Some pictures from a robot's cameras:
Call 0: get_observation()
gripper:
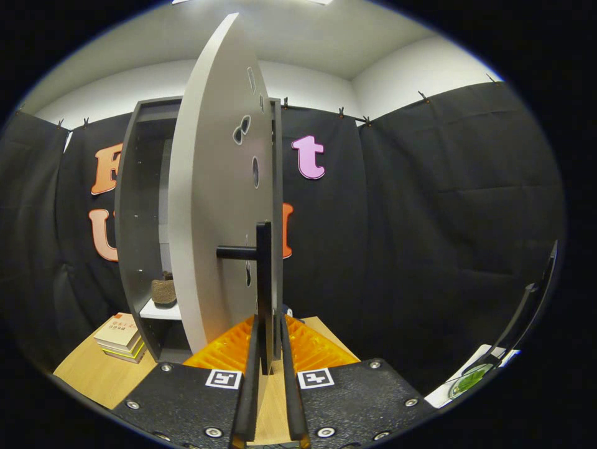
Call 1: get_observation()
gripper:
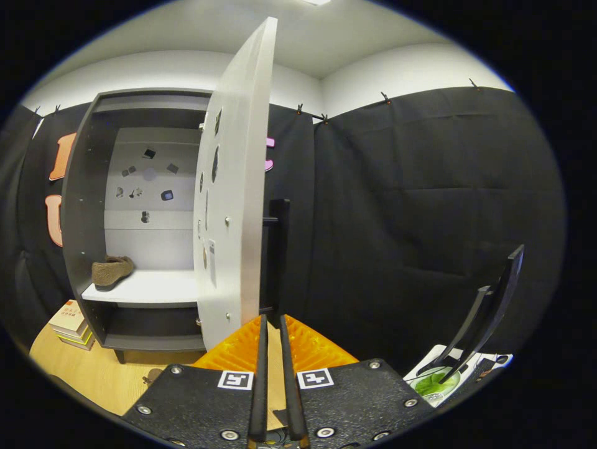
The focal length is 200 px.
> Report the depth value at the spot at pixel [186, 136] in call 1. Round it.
61 centimetres.
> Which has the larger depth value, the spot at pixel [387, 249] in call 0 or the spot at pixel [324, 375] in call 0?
The spot at pixel [387, 249] in call 0.
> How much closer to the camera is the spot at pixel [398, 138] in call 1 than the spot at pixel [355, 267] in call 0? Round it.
28 centimetres.
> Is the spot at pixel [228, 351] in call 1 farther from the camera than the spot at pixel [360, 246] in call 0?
Nope.
